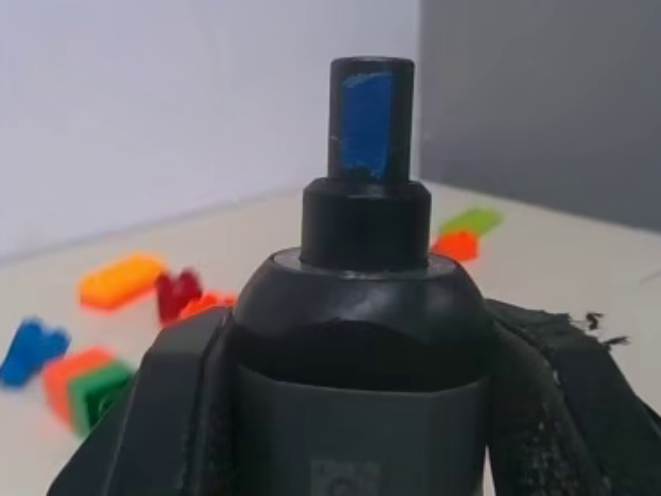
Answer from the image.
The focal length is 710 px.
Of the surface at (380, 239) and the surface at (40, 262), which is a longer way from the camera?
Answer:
the surface at (40, 262)
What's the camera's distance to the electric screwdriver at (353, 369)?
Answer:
about 8.0 cm
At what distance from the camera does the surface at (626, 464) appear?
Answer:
about 6.4 cm
